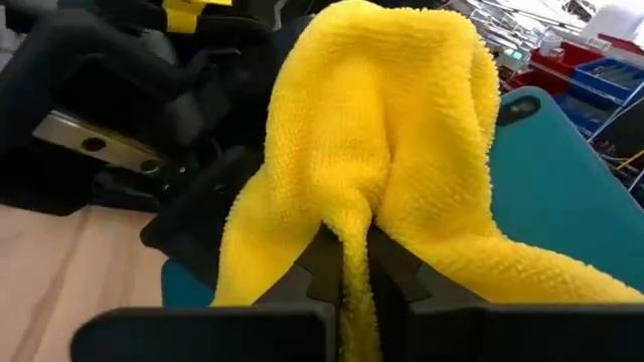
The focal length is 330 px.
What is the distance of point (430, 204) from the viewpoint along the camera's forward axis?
9.4 centimetres

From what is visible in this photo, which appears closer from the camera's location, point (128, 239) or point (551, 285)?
point (551, 285)

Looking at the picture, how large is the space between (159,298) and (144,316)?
329mm

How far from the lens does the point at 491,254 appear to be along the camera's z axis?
0.293 feet

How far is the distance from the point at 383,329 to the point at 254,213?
0.050 metres

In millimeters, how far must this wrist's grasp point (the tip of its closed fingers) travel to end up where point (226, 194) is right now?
57

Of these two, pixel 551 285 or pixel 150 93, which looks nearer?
pixel 551 285

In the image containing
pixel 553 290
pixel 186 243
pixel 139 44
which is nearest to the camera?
pixel 553 290

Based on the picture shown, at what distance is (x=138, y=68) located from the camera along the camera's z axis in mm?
110

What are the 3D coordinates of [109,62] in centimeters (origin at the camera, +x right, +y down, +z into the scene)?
(-6.8, -3.8, 10.3)

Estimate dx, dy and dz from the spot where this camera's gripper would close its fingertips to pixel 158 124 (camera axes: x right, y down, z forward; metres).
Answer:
(-0.074, -0.041, 0.016)

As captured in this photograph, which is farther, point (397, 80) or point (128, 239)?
point (128, 239)

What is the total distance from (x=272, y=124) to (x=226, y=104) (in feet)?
0.149

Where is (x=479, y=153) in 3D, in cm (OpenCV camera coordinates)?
(4.4, -0.8, 9.1)

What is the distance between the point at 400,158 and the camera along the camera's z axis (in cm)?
9.8

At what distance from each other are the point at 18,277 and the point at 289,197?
315 mm

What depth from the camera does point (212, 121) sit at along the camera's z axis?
130 mm

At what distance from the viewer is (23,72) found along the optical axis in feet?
0.303

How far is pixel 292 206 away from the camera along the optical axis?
3.74 inches

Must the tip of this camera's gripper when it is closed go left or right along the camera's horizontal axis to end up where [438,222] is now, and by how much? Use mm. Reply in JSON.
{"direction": "right", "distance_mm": 23}

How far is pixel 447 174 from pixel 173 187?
0.106 metres

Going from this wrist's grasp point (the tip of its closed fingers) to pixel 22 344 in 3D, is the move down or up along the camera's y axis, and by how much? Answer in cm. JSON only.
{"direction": "down", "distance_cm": 10.2}

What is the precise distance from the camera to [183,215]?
0.133 metres

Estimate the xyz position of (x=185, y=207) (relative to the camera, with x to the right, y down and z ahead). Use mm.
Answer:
(-56, 10, 132)

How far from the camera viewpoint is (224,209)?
0.134 metres

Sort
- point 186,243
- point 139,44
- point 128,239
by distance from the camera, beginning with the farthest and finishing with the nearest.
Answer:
1. point 128,239
2. point 186,243
3. point 139,44
